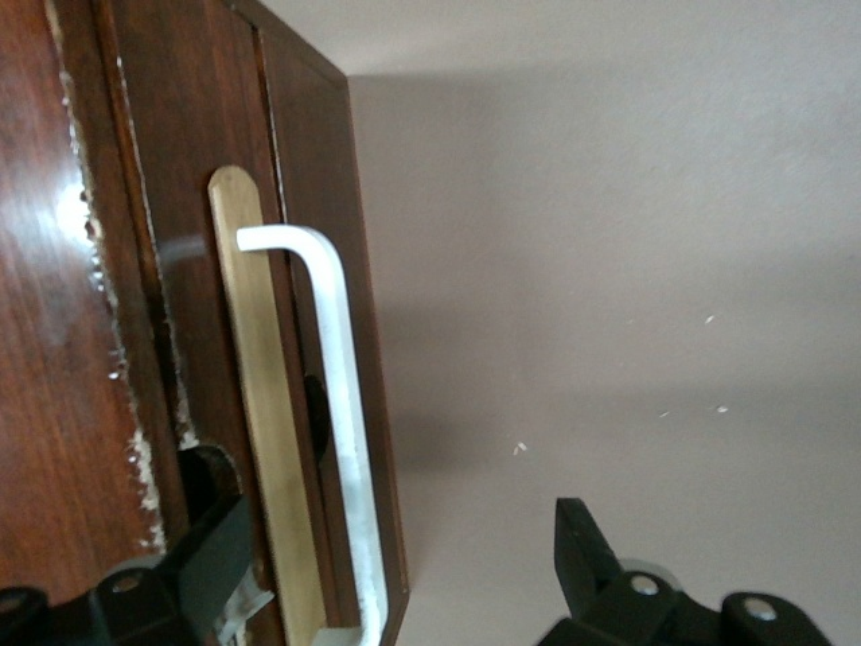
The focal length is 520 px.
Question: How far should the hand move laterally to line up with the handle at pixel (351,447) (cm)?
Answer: left by 2 cm

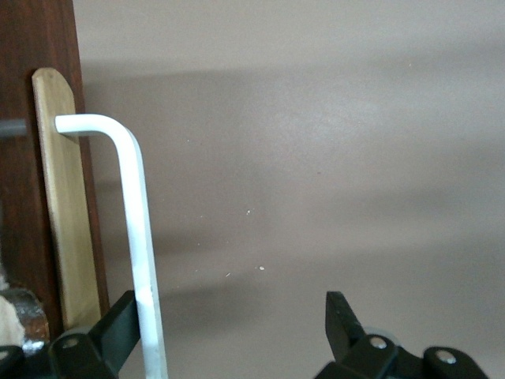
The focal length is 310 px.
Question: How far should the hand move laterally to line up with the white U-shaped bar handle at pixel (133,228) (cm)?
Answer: left by 4 cm

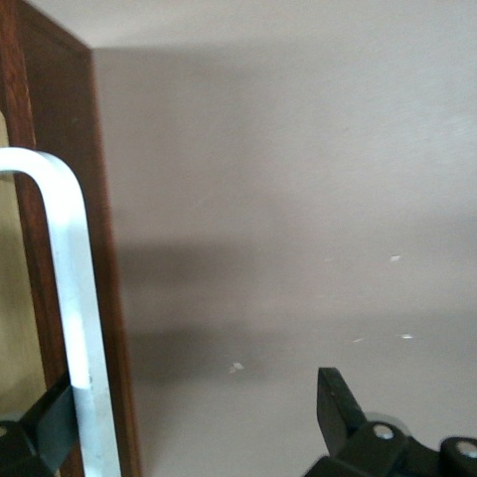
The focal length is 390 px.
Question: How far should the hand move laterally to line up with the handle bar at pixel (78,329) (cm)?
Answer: left by 4 cm

